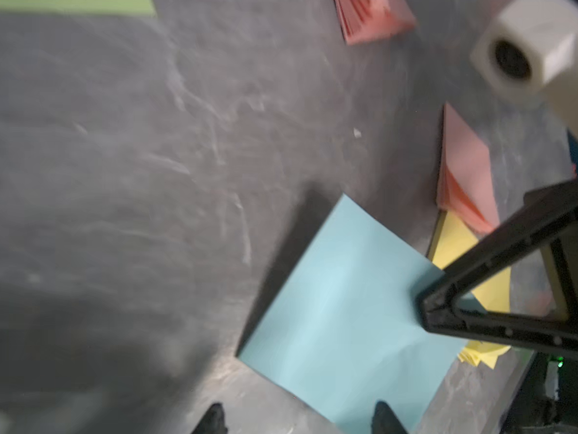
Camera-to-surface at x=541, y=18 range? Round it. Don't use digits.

Eleven centimetres

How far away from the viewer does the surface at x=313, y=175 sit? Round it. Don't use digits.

Fifteen centimetres

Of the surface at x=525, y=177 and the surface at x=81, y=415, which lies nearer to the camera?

The surface at x=81, y=415

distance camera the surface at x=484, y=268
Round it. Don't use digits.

Twelve centimetres

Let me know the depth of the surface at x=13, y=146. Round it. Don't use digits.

Nine centimetres

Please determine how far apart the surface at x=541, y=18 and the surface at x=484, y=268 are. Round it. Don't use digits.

Eight centimetres

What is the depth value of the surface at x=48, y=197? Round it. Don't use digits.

Nine centimetres

